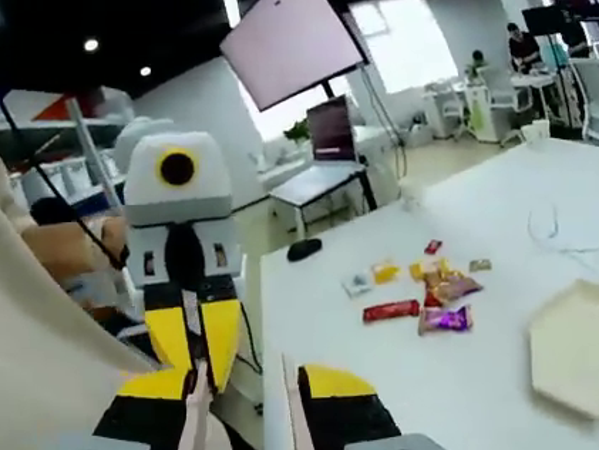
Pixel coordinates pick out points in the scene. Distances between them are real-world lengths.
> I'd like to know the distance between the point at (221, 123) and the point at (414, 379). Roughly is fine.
around 477 cm
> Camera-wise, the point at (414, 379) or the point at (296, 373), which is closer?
the point at (296, 373)
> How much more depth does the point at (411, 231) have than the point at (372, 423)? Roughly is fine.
around 63 cm
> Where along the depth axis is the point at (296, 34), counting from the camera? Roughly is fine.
around 80 cm
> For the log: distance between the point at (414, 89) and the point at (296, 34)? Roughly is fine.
around 473 cm
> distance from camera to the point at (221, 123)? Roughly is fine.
around 452 cm
